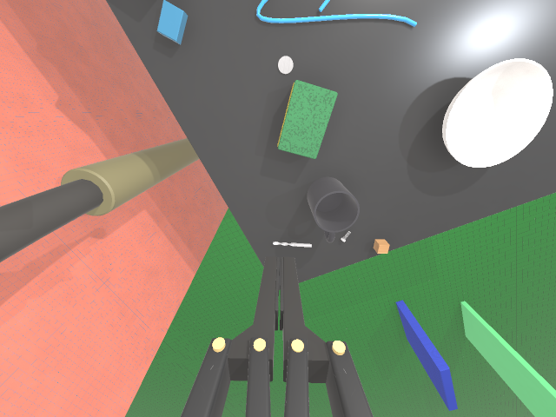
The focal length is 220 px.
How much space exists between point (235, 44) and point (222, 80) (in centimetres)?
5.1

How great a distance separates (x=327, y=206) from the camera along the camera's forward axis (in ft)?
1.362

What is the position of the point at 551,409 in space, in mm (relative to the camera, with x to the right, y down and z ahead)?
(1600, 1178, 1264)

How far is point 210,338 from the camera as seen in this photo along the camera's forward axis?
1943mm

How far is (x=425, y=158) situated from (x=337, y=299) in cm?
163.8

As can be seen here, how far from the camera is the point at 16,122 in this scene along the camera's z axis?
1.396 ft

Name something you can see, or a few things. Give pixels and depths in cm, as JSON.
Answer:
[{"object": "cube", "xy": [380, 246], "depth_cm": 43.3}, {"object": "mug", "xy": [332, 207], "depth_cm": 41.6}, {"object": "coin", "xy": [285, 64], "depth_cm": 32.4}, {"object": "block", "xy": [172, 22], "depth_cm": 29.0}, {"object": "sponge", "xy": [306, 119], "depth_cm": 31.9}, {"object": "bowl", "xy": [498, 113], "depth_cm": 35.2}]

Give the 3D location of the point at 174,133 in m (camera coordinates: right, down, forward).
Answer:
(-0.494, -0.358, 1.028)

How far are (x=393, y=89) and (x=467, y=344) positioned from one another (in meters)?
2.746

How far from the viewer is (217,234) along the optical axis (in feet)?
4.968

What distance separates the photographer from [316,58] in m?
0.323

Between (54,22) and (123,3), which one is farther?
(54,22)

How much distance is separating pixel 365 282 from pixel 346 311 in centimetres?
33.1

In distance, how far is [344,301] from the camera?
5.853 feet

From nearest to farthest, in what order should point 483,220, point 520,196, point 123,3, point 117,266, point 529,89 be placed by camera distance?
1. point 123,3
2. point 529,89
3. point 520,196
4. point 117,266
5. point 483,220

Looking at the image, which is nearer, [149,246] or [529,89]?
[529,89]

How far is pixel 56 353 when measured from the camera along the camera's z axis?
1.154ft

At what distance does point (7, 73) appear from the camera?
44.6 centimetres
